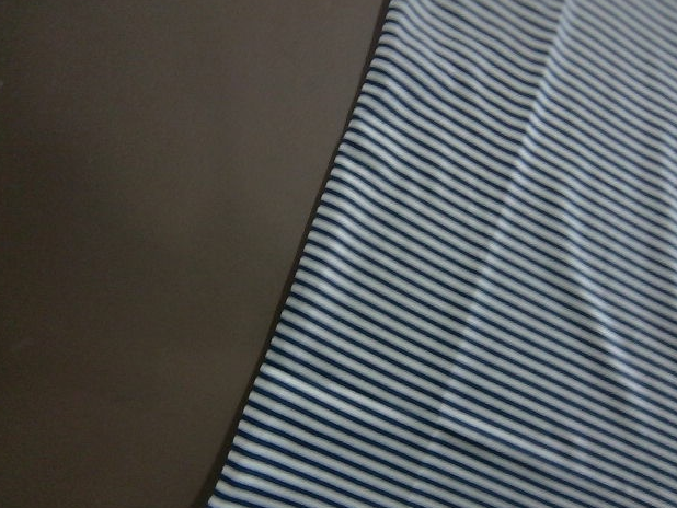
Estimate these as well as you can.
distance from camera to pixel (502, 253)?
249 millimeters.

In the actual world, pixel (113, 113) is how far from pixel (225, 70)?
50 millimeters.

Tell me how far it is between pixel (179, 22) and pixel (502, 253).
181 millimeters.

Pixel (158, 54) — depth?
217 millimeters.

How much distance separates the camera from pixel (225, 70)?
222 millimeters.

Based on this photo, what's the distance between pixel (296, 322) and pixel (137, 179)?
90 millimeters.

